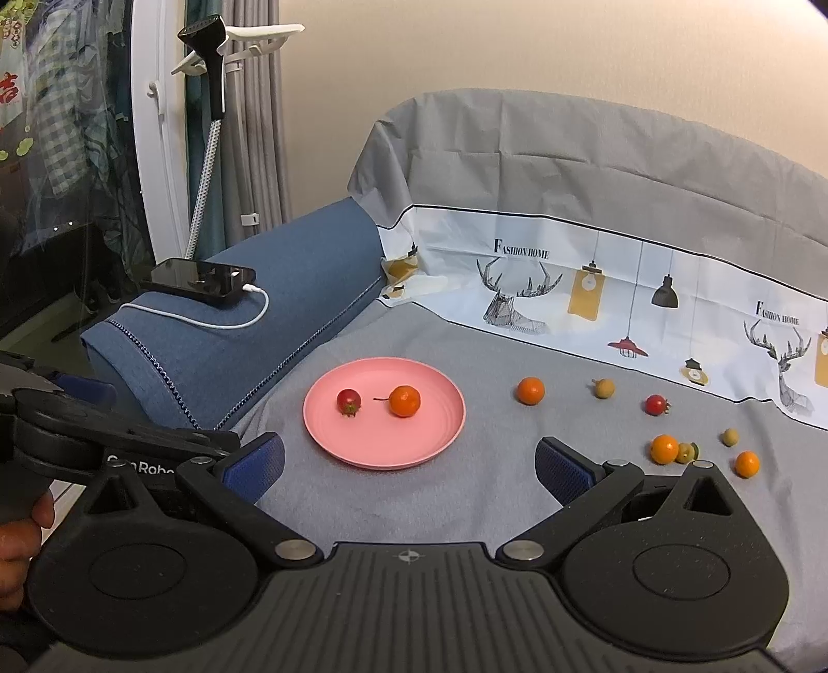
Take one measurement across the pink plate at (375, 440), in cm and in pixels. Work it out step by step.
True size ≈ 19.9 cm
Edges: (303, 413), (465, 413)
Size in pixels = 465 - 303 = 162 px
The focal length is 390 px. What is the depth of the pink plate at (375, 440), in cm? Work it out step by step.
Depth = focal length × true size / size in pixels = 390 × 19.9 / 162 = 47.9 cm
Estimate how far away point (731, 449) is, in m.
0.408
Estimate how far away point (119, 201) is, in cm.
142.7
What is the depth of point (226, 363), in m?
0.414
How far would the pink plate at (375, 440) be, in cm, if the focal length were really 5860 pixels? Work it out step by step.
Depth = focal length × true size / size in pixels = 5860 × 19.9 / 162 = 719.8 cm
